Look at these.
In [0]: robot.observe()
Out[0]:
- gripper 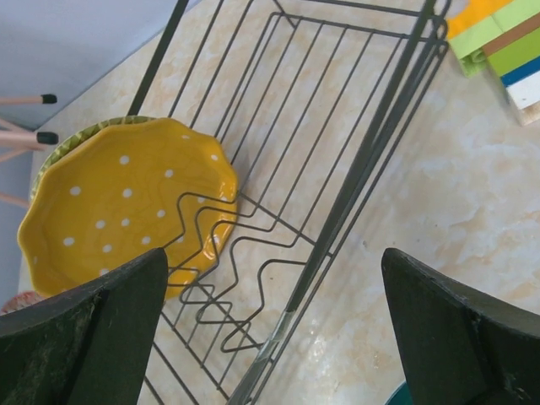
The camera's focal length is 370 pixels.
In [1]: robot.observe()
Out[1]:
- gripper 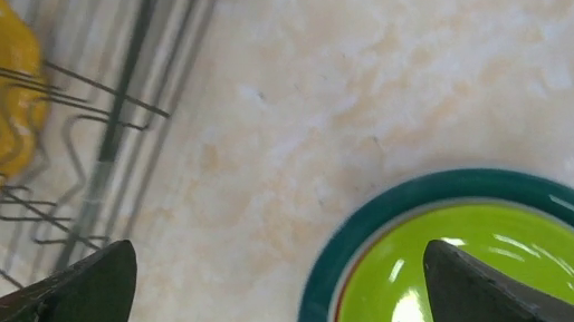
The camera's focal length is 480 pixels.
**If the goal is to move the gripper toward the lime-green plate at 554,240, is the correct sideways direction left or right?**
right

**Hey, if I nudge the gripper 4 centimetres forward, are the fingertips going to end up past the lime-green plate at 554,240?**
no

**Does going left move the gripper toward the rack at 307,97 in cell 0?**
no

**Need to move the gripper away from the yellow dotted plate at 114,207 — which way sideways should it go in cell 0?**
right

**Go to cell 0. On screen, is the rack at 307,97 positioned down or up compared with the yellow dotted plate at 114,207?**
up

